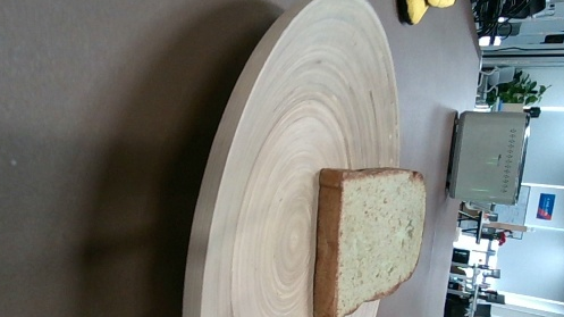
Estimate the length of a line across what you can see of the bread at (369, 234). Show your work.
True size ≈ 10.6 cm
Edge pixels: (366, 299), (373, 169)
Size in pixels = √((373 − 366)² + (299 − 169)²) = 130 px
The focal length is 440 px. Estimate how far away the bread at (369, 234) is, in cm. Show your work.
Depth = focal length × true size / size in pixels = 440 × 10.6 / 130 = 35.9 cm
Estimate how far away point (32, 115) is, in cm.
13.3
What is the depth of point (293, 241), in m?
0.295
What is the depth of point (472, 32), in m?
1.353
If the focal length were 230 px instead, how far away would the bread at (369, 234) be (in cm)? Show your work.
Depth = focal length × true size / size in pixels = 230 × 10.6 / 130 = 18.8 cm
